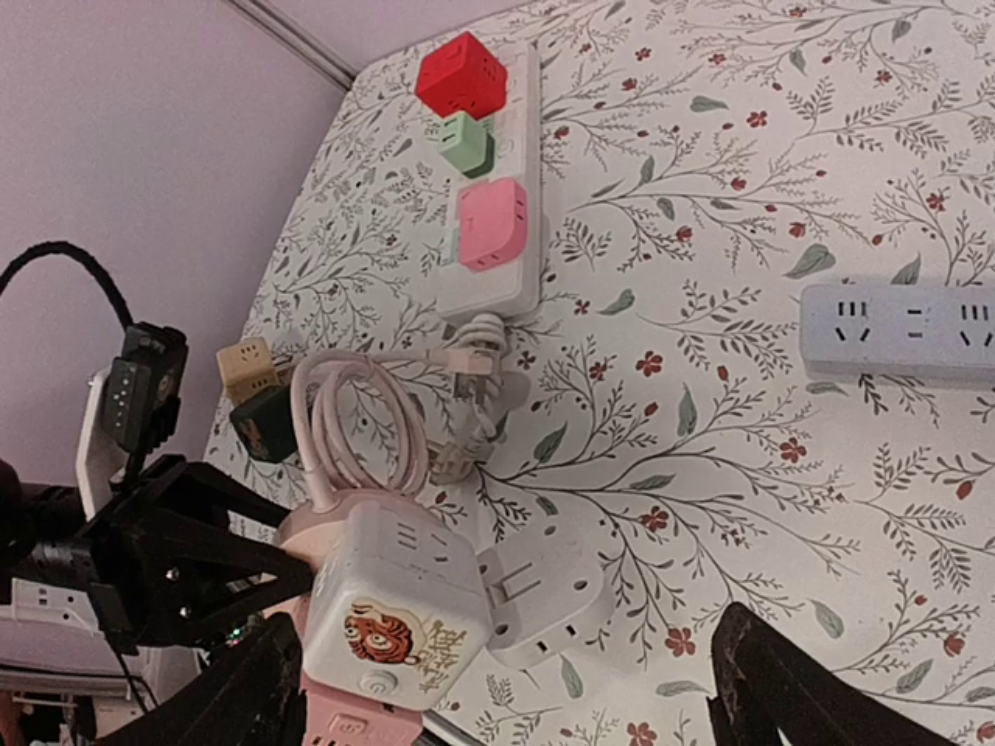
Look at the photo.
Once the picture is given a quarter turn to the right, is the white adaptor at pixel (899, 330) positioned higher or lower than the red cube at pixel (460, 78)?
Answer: Lower
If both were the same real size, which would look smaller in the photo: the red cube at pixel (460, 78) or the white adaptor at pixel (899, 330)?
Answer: The red cube
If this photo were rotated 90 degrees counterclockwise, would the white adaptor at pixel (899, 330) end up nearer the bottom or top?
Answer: Top
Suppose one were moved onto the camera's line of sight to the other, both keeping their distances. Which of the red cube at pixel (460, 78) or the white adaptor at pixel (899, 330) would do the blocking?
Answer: The white adaptor
